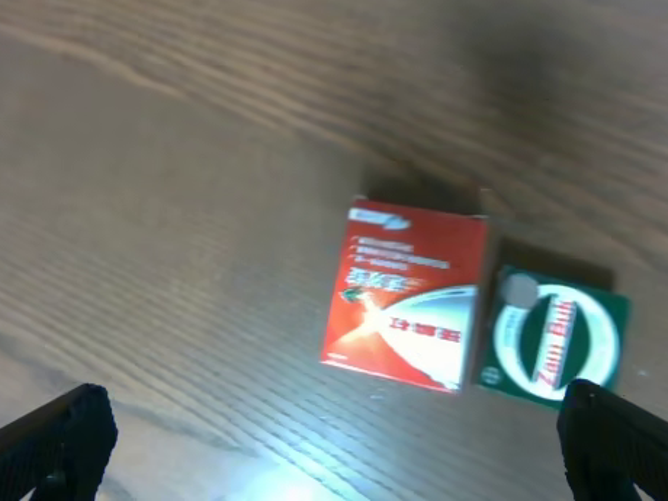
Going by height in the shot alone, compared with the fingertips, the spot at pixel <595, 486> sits lower.
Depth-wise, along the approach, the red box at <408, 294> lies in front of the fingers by 133 mm.
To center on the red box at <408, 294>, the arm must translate right.
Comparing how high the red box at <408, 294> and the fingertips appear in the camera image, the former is higher.
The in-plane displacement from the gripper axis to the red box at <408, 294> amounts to 43 mm right and 57 mm down.
